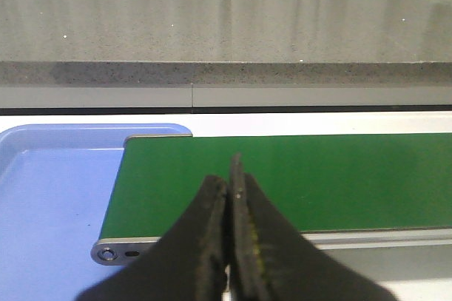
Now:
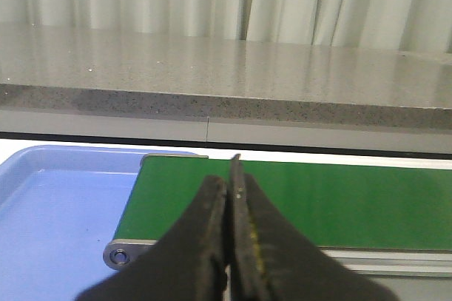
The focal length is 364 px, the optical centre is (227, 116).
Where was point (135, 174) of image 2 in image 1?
[121, 149]
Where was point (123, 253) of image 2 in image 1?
[111, 251]
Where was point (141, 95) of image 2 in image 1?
[120, 64]
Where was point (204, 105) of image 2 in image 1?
[187, 72]
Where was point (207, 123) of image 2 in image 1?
[191, 88]
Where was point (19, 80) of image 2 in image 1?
out of view
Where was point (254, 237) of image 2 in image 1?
on the gripper
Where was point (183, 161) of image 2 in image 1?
[167, 141]
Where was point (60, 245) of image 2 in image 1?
[51, 232]
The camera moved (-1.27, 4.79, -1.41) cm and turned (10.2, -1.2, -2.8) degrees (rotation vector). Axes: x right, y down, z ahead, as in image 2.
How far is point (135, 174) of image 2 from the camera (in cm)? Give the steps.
Same point in image 1: (121, 149)
Lens distortion: small
With the camera's turn undone = (121, 149) rotated by (-10.2, 1.2, 2.8) degrees = (123, 210)
Parallax in y = 210 − 174 = 36 px
Pixels from centre = 210 − 116 = 94 px
Depth = (focal length × move down − pixels from centre × move ahead) ÷ parallax = (364 × 4.79 − 94 × (-1.41)) ÷ 36 = (1743.56 − (-132.54)) ÷ 36 = 1876.1 ÷ 36 = 52.1 cm
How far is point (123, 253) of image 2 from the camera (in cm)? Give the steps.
Same point in image 1: (111, 251)
Lens distortion: small
With the camera's turn undone = (111, 251) rotated by (-10.2, 1.2, 2.8) degrees = (101, 323)
Parallax in y = 323 − 253 = 70 px
Pixels from centre = 323 − 116 = 207 px
Depth = (focal length × move down − pixels from centre × move ahead) ÷ parallax = (364 × 4.79 − 207 × (-1.41)) ÷ 70 = (1743.56 − (-291.87)) ÷ 70 = 2035.43 ÷ 70 = 29.1 cm
